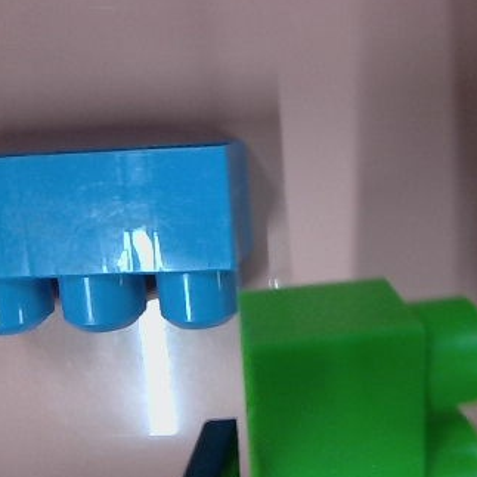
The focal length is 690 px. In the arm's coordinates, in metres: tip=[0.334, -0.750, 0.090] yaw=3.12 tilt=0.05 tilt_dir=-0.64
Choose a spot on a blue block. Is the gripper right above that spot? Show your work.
Blue block: pixel (96, 222)
Going straight down, the gripper lands at: (378, 451)
Error right in the picture ≈ -0.082 m
Error up in the picture ≈ 0.049 m
Picture right, in the arm's axes = (cos(yaw), sin(yaw)) = (cos(3.12), sin(3.12)) = (-1.000, 0.022)
Picture up, in the arm's axes = (-sin(yaw), cos(yaw)) = (-0.022, -1.000)
Move = error right * picture right + error up * picture up = -0.082 * (-1.000, 0.022) + 0.049 * (-0.022, -1.000) = (0.081, -0.051) m
Goal = tip + move = (0.334, -0.750) + (0.081, -0.051) = (0.415, -0.801) m
Length of the move = sqrt(0.081^2 + (-0.051)^2) = 0.096 m
Lined up (within 0.02 m)? 0.096 >= 0.02, so no
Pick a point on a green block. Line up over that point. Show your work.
Green block: pixel (359, 374)
Going straight down, the gripper lands at: (378, 451)
Error right in the picture ≈ -0.004 m
Error up in the picture ≈ 0.027 m
Picture right, in the arm's axes = (cos(yaw), sin(yaw)) = (cos(3.12), sin(3.12)) = (-1.000, 0.022)
Picture up, in the arm's axes = (-sin(yaw), cos(yaw)) = (-0.022, -1.000)
Move = error right * picture right + error up * picture up = -0.004 * (-1.000, 0.022) + 0.027 * (-0.022, -1.000) = (0.003, -0.027) m
Goal = tip + move = (0.334, -0.750) + (0.003, -0.027) = (0.337, -0.777) m
Length of the move = sqrt(0.003^2 + (-0.027)^2) = 0.027 m
Lined up to begin with (within 0.02 m)? 0.027 >= 0.02, so no
